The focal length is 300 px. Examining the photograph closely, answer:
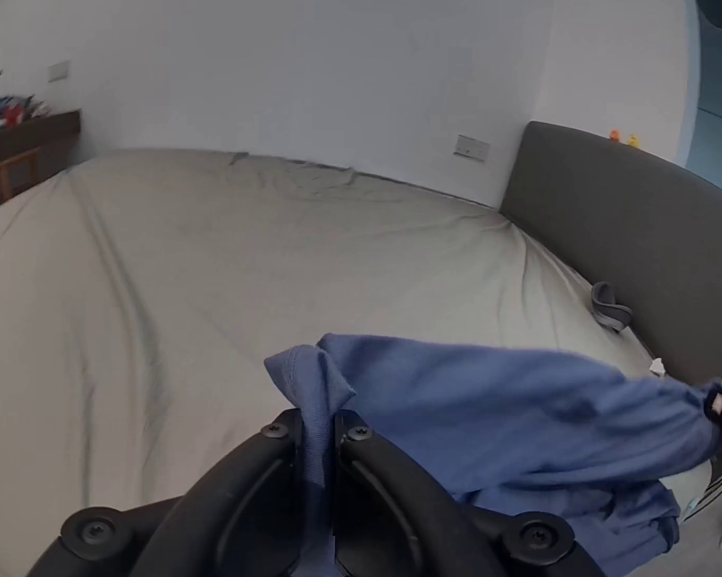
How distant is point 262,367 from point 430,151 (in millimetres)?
1282

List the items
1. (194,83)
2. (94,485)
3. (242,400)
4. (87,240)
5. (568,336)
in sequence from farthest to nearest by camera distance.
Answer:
(194,83)
(568,336)
(87,240)
(242,400)
(94,485)

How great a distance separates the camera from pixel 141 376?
0.254 m

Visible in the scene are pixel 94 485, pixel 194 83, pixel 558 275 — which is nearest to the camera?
pixel 94 485

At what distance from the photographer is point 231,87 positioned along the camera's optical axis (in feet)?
3.311

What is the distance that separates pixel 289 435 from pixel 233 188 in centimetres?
84.9

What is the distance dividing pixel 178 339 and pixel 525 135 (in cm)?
158.3

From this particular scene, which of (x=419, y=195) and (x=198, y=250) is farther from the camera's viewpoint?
(x=419, y=195)

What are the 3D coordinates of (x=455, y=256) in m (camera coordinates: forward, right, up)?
(0.732, 0.241, 0.079)

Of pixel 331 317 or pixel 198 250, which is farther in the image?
pixel 198 250

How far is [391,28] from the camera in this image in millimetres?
948

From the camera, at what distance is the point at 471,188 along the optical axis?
139.3 centimetres

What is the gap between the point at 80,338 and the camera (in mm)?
253

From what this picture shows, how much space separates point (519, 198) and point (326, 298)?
1.230 meters

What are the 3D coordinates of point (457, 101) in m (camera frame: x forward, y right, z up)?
(1.151, 0.464, 0.841)

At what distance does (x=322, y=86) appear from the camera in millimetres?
1071

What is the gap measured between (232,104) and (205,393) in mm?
1266

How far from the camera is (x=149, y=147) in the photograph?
42.49 inches

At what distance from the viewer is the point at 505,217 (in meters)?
1.384

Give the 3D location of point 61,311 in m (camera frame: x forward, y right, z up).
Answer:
(0.269, -0.412, -0.035)

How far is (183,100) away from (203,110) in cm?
11.1

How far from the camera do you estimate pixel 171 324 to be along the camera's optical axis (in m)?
0.330

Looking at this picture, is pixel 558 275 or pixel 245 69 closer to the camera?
pixel 558 275
